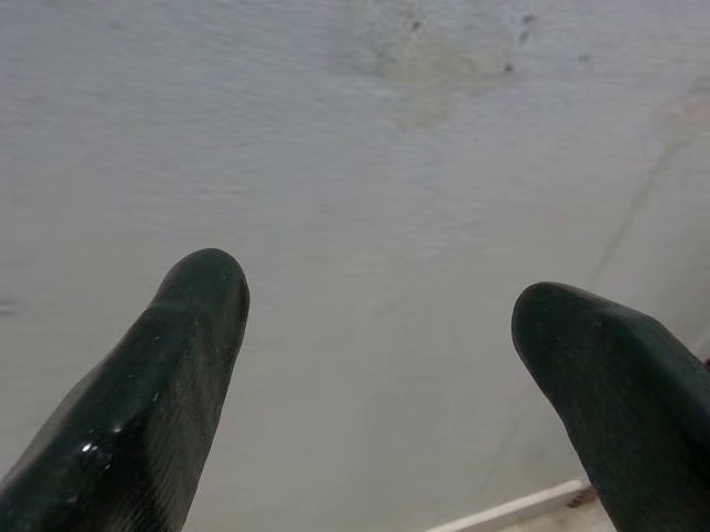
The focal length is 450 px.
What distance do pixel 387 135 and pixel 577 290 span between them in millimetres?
191

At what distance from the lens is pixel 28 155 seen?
20.3 centimetres

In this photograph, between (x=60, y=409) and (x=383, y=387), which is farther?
(x=383, y=387)

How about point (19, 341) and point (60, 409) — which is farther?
point (19, 341)

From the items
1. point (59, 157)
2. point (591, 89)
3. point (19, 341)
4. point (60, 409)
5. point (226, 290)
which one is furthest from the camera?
point (591, 89)

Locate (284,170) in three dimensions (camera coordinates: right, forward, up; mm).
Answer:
(-41, 252, 51)

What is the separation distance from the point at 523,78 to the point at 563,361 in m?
0.234

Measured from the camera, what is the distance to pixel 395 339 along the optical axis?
0.377 meters

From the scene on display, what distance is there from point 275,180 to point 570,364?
20.1cm

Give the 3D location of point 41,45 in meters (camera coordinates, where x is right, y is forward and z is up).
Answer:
(-0.127, 0.182, 0.086)

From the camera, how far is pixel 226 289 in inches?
3.48

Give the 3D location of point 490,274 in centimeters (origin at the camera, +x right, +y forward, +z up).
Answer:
(10.9, 37.0, -1.1)

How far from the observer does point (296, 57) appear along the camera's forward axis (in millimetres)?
220

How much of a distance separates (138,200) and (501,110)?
0.217 meters

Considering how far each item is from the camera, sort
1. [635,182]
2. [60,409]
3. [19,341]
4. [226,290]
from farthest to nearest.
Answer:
1. [635,182]
2. [19,341]
3. [226,290]
4. [60,409]

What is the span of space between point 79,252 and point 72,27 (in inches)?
4.32

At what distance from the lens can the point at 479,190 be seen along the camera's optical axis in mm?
312

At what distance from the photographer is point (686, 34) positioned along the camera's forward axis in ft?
0.969

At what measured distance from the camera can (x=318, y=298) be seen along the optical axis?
31.8 cm

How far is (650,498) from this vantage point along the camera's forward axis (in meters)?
0.064

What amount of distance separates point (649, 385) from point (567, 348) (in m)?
0.021

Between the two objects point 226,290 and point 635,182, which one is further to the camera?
point 635,182

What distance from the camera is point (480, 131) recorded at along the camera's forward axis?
0.932 ft
